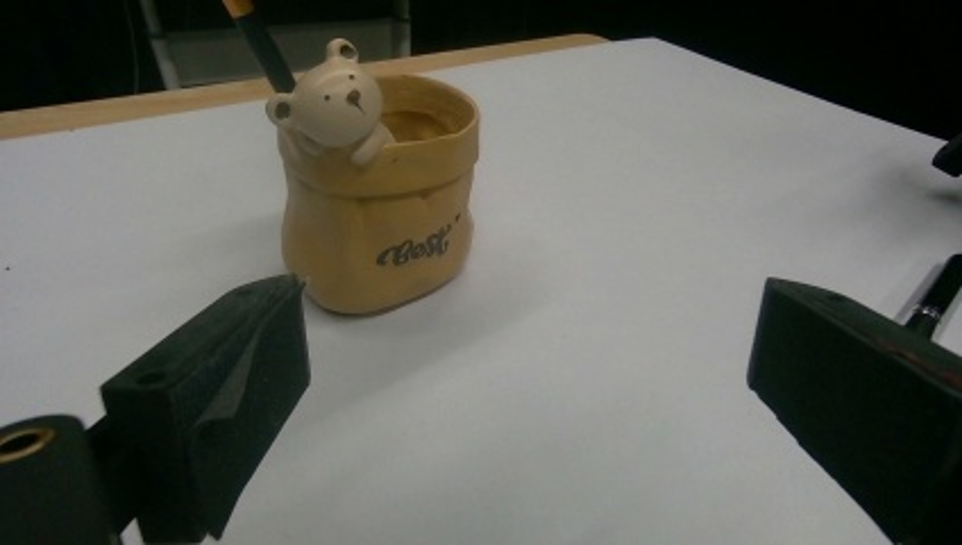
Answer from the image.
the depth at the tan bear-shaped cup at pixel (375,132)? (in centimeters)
16.3 cm
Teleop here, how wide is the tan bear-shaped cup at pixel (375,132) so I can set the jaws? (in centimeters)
7.1 cm
